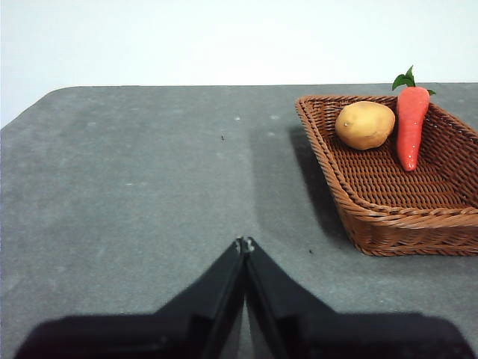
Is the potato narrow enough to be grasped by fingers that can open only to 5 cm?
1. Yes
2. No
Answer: 2
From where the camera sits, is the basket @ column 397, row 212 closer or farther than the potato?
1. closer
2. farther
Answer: 1
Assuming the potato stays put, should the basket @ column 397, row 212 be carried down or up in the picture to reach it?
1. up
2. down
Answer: 1
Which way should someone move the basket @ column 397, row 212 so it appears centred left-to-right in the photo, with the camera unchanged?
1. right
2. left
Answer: 2
